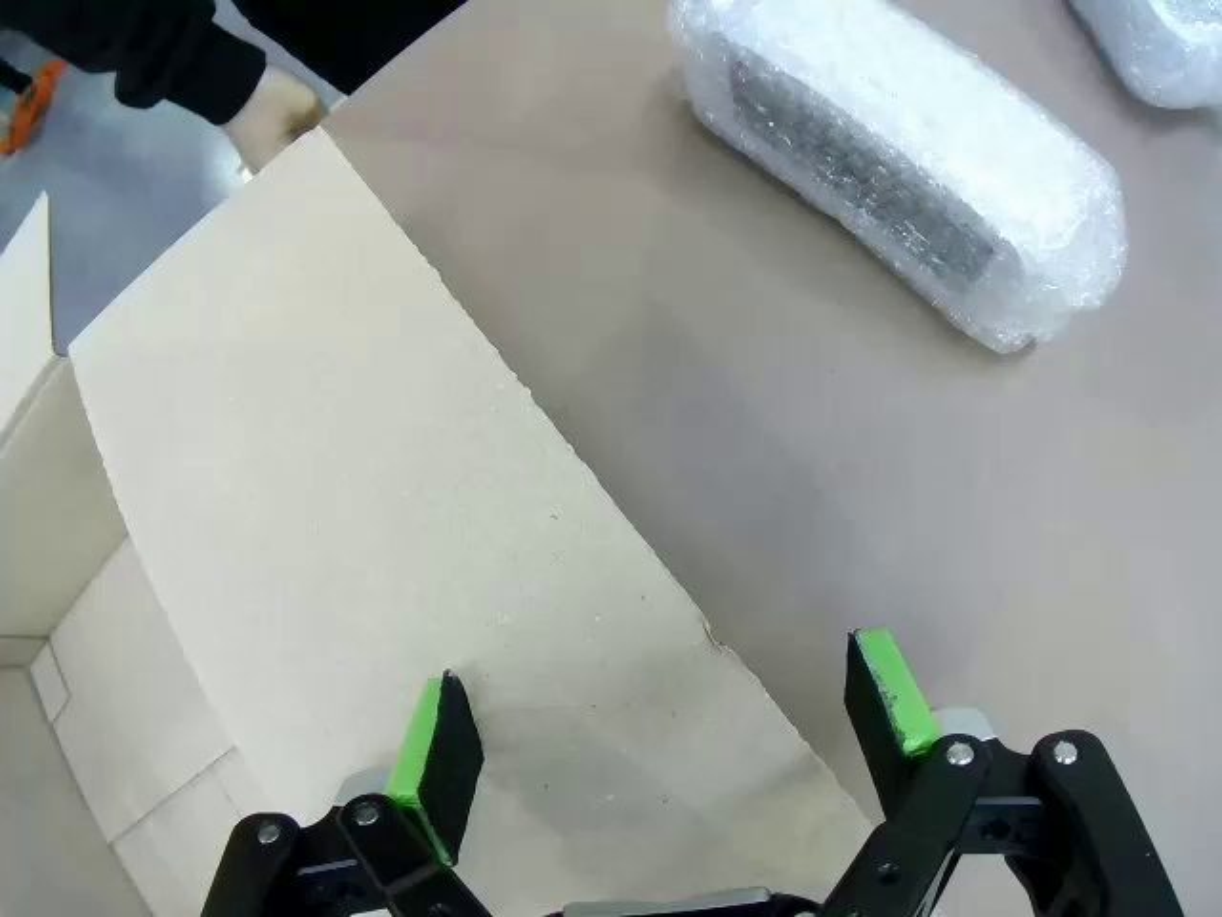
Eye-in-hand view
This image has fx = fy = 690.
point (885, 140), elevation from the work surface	0.073 m
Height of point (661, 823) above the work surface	0.112 m
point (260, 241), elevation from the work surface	0.112 m
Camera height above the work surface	0.249 m
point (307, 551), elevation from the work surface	0.111 m
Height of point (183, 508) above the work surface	0.109 m
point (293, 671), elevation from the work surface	0.109 m
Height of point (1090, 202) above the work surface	0.077 m
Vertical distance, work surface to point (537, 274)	0.000 m
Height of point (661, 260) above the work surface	0.000 m
